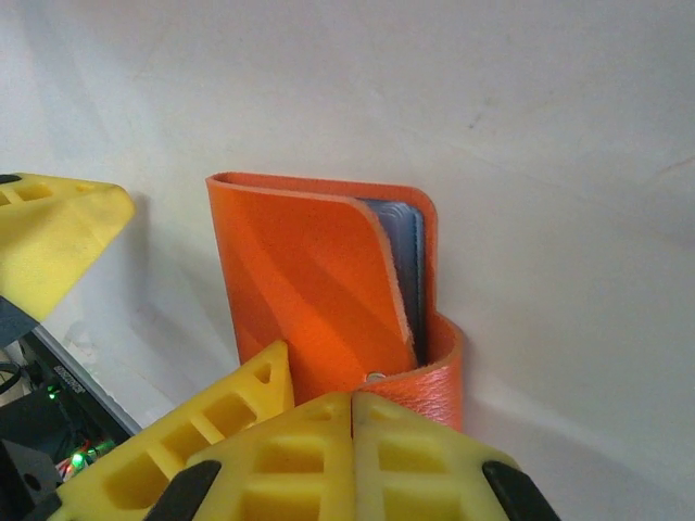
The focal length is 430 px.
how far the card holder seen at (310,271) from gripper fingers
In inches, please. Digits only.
1.4

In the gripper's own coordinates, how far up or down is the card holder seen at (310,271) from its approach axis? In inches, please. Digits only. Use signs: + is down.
-0.8

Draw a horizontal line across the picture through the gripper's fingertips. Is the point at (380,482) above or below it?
below

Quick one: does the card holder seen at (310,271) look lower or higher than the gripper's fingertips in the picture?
higher

